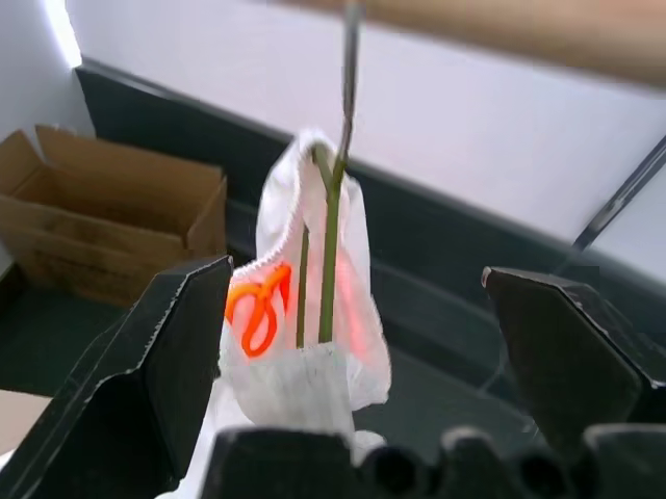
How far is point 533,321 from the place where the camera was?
0.085 meters

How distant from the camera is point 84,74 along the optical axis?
2.869 ft

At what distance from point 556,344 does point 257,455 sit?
59 millimetres

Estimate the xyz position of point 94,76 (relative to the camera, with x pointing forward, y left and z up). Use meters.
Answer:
(0.868, 0.501, 0.364)

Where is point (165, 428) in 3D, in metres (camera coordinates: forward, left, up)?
(0.064, 0.026, -0.028)

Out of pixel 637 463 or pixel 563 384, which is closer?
pixel 637 463

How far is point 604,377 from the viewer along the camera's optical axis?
0.066 m

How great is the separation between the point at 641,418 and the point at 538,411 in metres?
0.024

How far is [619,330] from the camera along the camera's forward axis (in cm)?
6.7

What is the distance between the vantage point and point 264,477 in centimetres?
4.7

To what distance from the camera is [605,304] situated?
7.2cm

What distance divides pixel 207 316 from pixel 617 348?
0.073 m

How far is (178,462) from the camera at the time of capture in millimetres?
68

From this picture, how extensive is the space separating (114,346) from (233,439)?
0.025m

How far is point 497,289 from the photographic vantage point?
0.102m

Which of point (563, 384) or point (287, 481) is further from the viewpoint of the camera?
point (563, 384)

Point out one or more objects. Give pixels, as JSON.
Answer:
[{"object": "shorts", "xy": [312, 322]}, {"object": "wire hanger", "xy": [331, 251]}]
